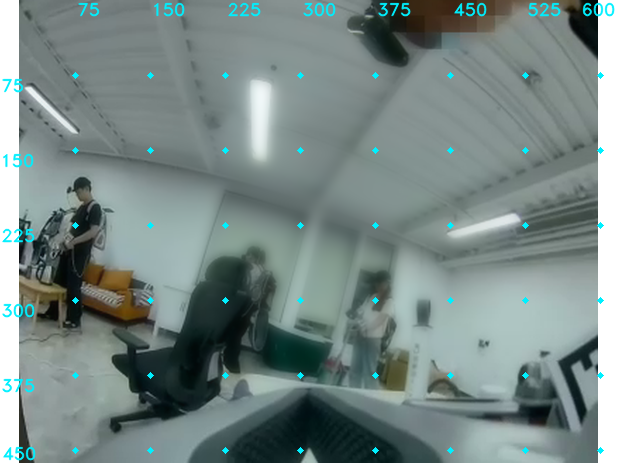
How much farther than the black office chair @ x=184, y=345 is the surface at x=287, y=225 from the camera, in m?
About 2.90 metres.
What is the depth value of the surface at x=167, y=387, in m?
About 0.64 metres.
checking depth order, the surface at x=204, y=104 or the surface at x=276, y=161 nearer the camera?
The surface at x=204, y=104.
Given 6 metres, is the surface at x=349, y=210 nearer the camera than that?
Yes.
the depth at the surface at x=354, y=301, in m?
About 3.51 metres.
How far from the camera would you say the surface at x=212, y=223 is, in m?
About 3.29 metres.
